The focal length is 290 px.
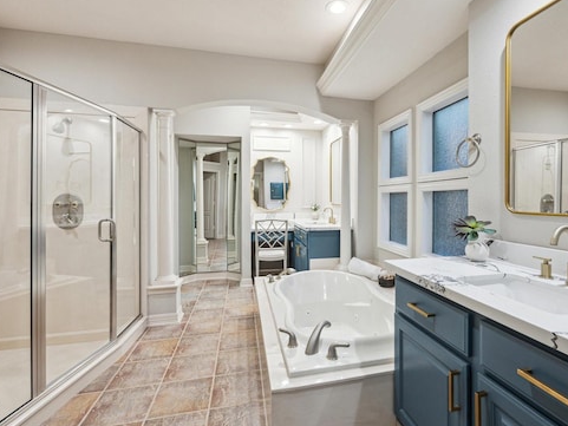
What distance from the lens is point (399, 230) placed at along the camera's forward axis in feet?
10.1

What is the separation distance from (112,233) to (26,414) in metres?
1.23

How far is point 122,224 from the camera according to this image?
8.78 feet

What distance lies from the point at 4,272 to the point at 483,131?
10.6 ft

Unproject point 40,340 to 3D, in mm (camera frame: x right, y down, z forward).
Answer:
(-1452, 763, 1895)

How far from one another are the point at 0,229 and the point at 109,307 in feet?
2.98

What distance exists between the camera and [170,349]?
2496mm

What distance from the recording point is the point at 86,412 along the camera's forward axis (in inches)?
71.6

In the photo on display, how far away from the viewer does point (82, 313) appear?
2.41m

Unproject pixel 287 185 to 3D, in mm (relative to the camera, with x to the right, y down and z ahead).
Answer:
(89, -483, 5063)

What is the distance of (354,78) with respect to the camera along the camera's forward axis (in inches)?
106

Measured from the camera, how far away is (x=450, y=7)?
5.37 feet

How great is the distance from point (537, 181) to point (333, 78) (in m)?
2.01

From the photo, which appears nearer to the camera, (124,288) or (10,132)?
(10,132)

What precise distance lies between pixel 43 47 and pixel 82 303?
223 cm

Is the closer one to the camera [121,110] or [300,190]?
[121,110]

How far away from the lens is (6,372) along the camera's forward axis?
6.55 ft

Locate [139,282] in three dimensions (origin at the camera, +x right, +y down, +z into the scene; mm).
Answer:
(-1347, 653, 2895)

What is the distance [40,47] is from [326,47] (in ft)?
8.27

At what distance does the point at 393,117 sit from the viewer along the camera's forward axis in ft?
9.36

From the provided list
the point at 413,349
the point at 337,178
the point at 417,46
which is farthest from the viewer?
the point at 337,178

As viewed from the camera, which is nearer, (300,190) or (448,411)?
(448,411)

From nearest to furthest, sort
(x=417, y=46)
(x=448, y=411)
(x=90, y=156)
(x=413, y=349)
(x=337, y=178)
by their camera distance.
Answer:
(x=448, y=411) < (x=413, y=349) < (x=417, y=46) < (x=90, y=156) < (x=337, y=178)
